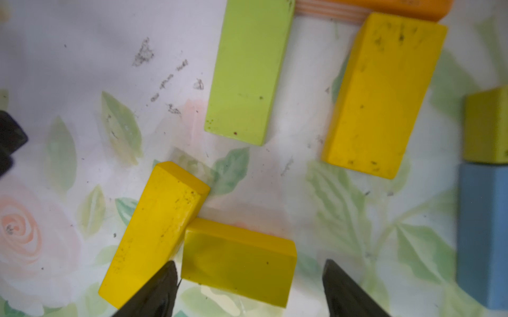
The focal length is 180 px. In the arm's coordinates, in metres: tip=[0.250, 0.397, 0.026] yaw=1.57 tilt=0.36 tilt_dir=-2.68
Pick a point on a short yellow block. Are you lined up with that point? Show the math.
Short yellow block: at (239, 263)
Spot straight below the gripper: (250, 265)
Error right in the image: about -0.006 m
Error up in the image: about 0.000 m
Image right, in the arm's axes = (cos(yaw), sin(yaw)) = (cos(1.57), sin(1.57)) = (0.001, 1.000)
Image up, in the arm's axes = (-sin(yaw), cos(yaw)) = (-1.000, 0.001)
Move = error right * image right + error up * image up = -0.006 * (0.001, 1.000) + 0.000 * (-1.000, 0.001) = (0.000, -0.006) m
New position = tip + move = (0.250, 0.397) + (0.000, -0.006) = (0.250, 0.391) m
Length of the move = sqrt(0.000^2 + (-0.006)^2) = 0.006 m
Lined up (within 0.02 m)? 0.006 < 0.02, so yes
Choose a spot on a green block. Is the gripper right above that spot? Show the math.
Green block: at (247, 68)
Spot straight below the gripper: (250, 265)
Error right in the image: about -0.002 m
Error up in the image: about 0.092 m
Image right, in the arm's axes = (cos(yaw), sin(yaw)) = (cos(1.57), sin(1.57)) = (0.001, 1.000)
Image up, in the arm's axes = (-sin(yaw), cos(yaw)) = (-1.000, 0.001)
Move = error right * image right + error up * image up = -0.002 * (0.001, 1.000) + 0.092 * (-1.000, 0.001) = (-0.092, -0.002) m
New position = tip + move = (0.250, 0.397) + (-0.092, -0.002) = (0.158, 0.395) m
Length of the move = sqrt((-0.092)^2 + (-0.002)^2) = 0.092 m
Lined up (within 0.02 m)? 0.092 >= 0.02, so no
